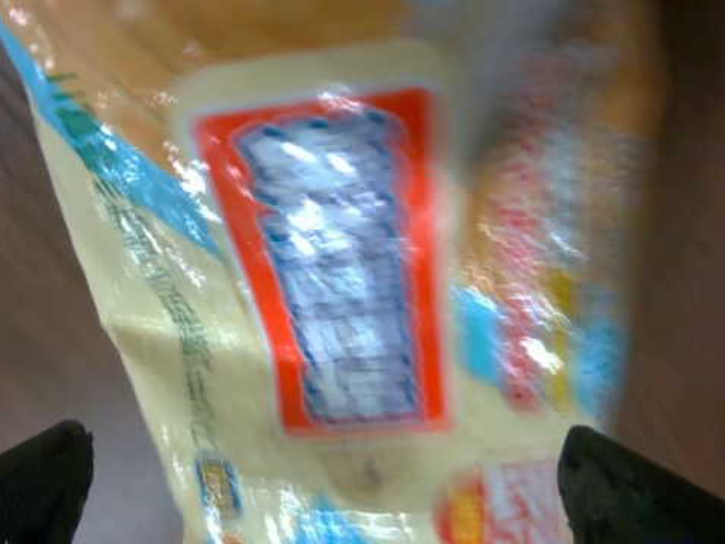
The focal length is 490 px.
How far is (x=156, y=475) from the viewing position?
0.163 metres

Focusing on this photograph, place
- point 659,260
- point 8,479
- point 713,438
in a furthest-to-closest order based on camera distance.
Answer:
point 713,438 → point 659,260 → point 8,479

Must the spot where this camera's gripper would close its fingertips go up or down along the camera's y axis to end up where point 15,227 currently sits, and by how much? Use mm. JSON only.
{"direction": "up", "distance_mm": 47}

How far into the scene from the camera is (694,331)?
14.0cm

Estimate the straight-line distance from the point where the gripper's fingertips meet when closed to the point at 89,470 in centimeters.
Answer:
4.6

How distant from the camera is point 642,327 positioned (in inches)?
5.49

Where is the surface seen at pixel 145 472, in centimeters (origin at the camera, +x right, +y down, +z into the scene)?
(-7.4, 6.9, 16.2)

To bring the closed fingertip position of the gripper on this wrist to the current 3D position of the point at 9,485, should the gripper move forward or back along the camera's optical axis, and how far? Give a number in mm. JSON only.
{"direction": "back", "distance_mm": 27}

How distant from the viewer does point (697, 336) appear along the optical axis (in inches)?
5.52

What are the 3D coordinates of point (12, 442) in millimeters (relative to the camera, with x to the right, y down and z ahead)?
(-121, 59, 159)

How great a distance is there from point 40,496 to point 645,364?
0.149 m

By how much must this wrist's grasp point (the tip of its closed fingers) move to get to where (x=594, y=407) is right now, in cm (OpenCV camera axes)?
(7.5, 0.5, 5.2)

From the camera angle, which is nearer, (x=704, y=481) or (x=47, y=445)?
(x=47, y=445)

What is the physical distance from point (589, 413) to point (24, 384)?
175 millimetres

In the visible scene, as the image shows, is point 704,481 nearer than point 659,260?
No

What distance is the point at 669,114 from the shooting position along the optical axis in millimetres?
119

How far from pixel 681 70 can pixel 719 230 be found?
1.63 inches

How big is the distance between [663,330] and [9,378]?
0.197 meters

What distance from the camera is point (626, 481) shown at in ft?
0.255

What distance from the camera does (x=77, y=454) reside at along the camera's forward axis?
8.6 cm

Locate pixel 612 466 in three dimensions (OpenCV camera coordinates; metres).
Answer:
(0.040, 0.031, 0.081)

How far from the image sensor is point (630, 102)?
0.118m

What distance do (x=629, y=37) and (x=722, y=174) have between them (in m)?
0.041

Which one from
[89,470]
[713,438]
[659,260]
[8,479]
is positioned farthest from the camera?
[713,438]

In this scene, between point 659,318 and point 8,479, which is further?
point 659,318

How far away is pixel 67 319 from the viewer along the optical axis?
14.1 centimetres

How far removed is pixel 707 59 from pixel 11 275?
188 millimetres
